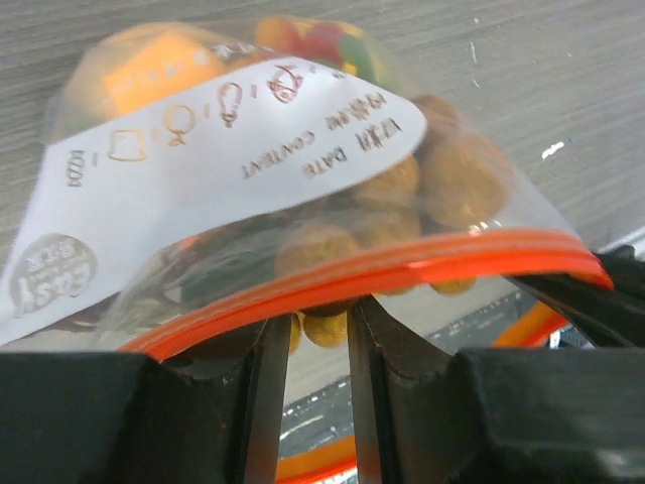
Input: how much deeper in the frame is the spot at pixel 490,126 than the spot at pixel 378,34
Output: 2.7 in.
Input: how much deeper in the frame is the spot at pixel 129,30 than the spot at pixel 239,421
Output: 6.6 in.
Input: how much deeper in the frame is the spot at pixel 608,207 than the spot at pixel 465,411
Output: 17.7 in.
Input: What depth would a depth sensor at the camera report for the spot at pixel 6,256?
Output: 9.9 in.
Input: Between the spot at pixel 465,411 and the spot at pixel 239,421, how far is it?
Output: 1.5 in.
